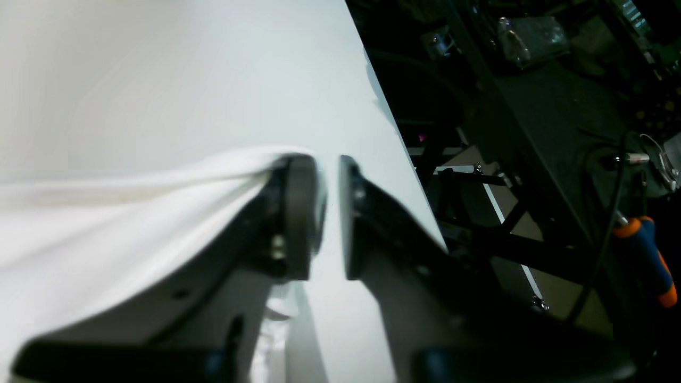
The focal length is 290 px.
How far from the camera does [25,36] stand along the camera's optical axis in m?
0.208

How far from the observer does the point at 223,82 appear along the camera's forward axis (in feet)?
0.856

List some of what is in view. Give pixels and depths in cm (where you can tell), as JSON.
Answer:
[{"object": "orange-and-blue tool handle", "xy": [646, 256]}, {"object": "cloth", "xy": [106, 228], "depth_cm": 17.8}]

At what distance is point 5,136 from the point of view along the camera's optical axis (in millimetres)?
177

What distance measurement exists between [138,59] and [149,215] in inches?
5.44

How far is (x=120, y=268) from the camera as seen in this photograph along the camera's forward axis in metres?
0.173

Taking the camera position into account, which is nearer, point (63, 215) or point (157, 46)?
point (63, 215)

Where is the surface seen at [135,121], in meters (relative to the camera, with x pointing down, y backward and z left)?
(-0.052, -0.215, 0.152)

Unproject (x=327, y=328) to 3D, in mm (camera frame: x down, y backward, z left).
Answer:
(95, -203, 9)

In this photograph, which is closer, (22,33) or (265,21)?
(22,33)

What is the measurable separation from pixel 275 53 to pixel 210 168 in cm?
14.8

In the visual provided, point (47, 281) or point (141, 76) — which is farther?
point (141, 76)

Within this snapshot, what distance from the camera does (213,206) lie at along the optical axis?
8.22 inches

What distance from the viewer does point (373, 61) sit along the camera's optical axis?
0.333m

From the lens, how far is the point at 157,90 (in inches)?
9.14

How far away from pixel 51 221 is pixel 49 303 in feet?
0.154

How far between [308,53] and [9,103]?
0.780 feet

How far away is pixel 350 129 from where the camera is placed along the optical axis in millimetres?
281
